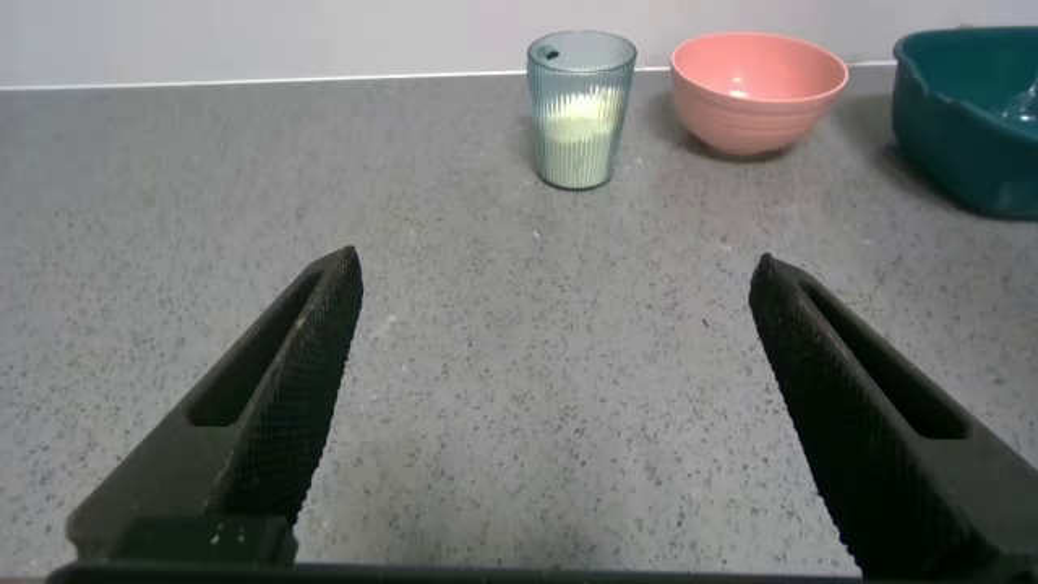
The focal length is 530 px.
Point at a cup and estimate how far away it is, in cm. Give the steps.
Pixel: (581, 128)
Edges: (582, 31), (582, 188)
Apparent size = 188 - 31 = 157 px
True size ≈ 13.0 cm
Distance from the camera = focal length × true size / apparent size = 530 × 13.0 / 157 = 43.9 cm
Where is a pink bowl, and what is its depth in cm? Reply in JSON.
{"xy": [758, 81], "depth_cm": 50.9}
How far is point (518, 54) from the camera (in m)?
0.623
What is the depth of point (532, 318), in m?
0.356
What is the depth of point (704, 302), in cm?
36.0
